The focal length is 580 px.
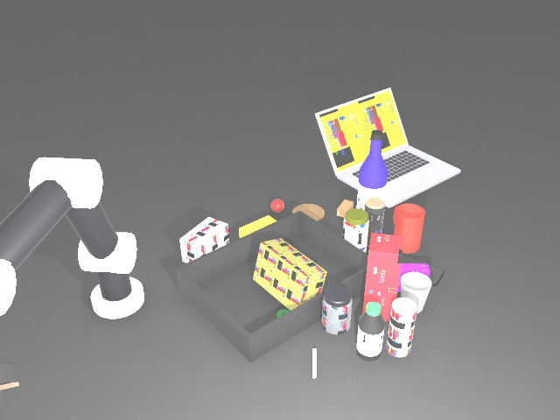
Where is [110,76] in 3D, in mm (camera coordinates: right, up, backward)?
(-793, 625, -2708)

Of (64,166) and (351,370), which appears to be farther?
(351,370)

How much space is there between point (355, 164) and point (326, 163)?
4.19 inches

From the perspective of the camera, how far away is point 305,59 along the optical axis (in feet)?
9.492

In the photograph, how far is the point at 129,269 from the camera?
1.329 meters

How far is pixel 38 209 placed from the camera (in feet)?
3.357

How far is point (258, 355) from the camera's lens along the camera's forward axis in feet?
4.141

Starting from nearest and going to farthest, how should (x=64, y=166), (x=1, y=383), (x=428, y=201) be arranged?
1. (x=1, y=383)
2. (x=64, y=166)
3. (x=428, y=201)

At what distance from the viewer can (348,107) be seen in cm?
194.7

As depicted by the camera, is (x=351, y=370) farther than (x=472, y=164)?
No

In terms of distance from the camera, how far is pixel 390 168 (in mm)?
1939

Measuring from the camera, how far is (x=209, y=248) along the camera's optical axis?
1.520 m

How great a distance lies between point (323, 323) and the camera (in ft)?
4.340

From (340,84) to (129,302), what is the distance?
1.596 m

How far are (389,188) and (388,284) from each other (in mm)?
593

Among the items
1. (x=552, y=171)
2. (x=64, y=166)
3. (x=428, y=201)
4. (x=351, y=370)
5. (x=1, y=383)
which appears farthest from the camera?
(x=552, y=171)

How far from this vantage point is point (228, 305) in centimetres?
140.1

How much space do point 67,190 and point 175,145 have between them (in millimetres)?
1068

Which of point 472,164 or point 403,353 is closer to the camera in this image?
point 403,353

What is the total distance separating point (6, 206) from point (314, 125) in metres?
1.129

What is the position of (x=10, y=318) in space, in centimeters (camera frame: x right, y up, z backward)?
(-64.2, -25.7, -137.5)

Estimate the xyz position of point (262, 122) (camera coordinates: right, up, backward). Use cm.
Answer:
(-7.1, 34.7, -227.9)

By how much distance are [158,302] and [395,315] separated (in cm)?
57.7
